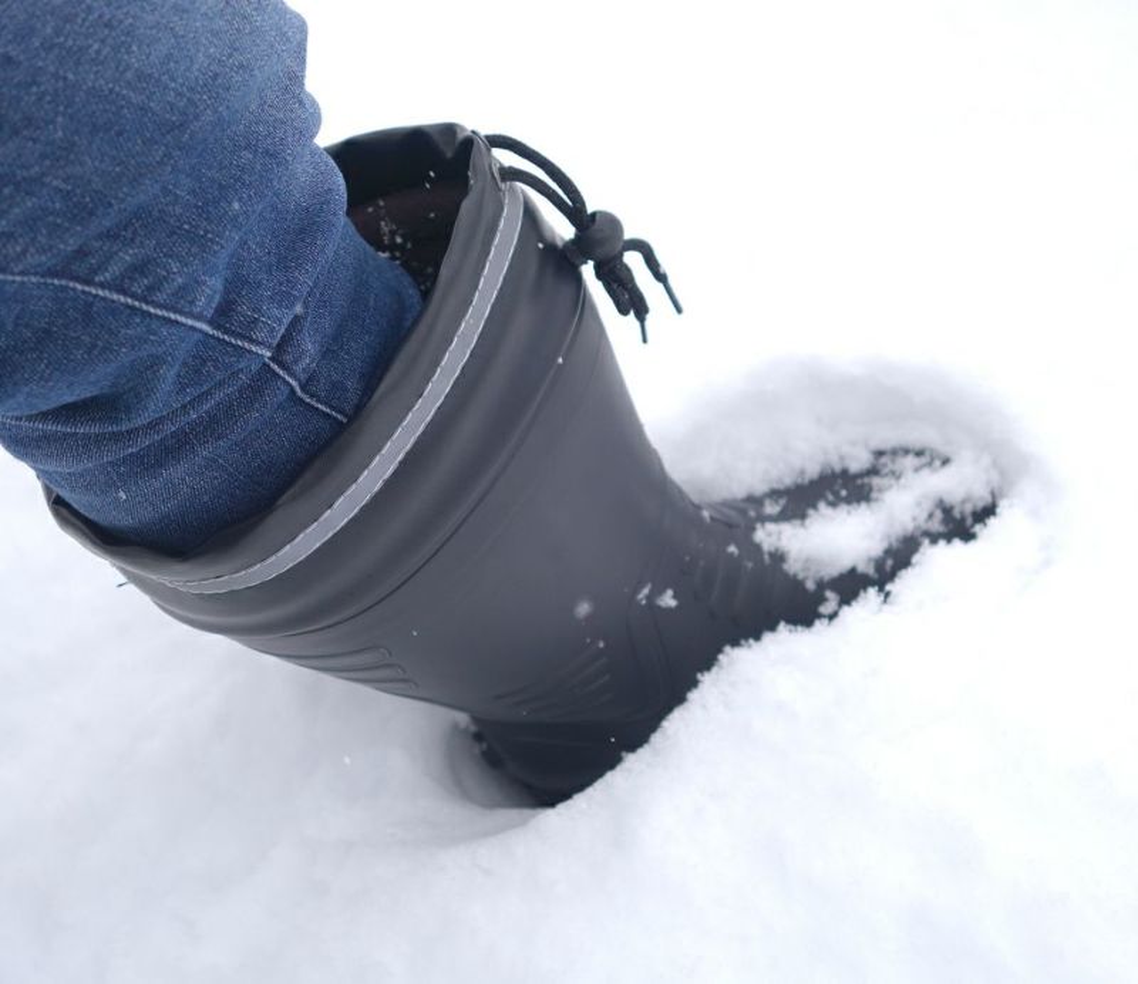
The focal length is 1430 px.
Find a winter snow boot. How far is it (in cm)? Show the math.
Location: (504, 495)
Opposite edges: (333, 154), (653, 730)
Size in pixels = √((653 − 333)² + (730 − 154)²) = 659 px
True size ≈ 26.7 cm
Distance = focal length × true size / size in pixels = 1430 × 26.7 / 659 = 57.9 cm
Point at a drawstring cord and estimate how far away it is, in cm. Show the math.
Location: (589, 232)
Opposite edges: (501, 134), (677, 313)
Size in pixels = √((677 − 501)² + (313 − 134)²) = 251 px
True size ≈ 10.2 cm
Distance = focal length × true size / size in pixels = 1430 × 10.2 / 251 = 58.1 cm
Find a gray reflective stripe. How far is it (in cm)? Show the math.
Location: (401, 432)
Opposite edges: (219, 592), (521, 194)
Size in pixels = √((521 − 219)² + (592 − 194)²) = 500 px
True size ≈ 18.0 cm
Distance = focal length × true size / size in pixels = 1430 × 18.0 / 500 = 51.5 cm
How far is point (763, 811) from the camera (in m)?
0.622
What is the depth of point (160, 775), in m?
0.768
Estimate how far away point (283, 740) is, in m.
0.764
